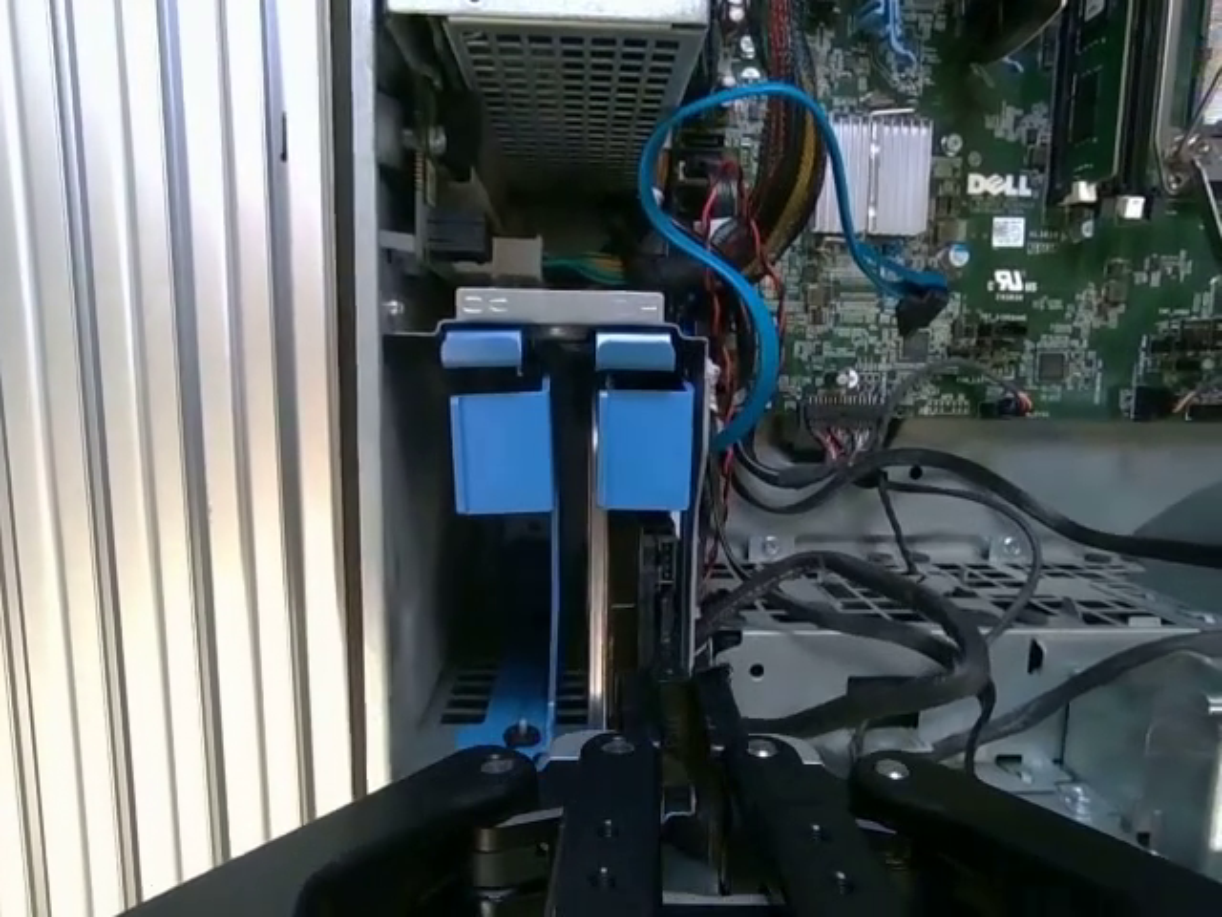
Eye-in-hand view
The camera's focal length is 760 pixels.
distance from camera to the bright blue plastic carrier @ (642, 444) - 17 centimetres
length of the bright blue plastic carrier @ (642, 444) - 4 centimetres
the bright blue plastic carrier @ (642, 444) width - 2 centimetres
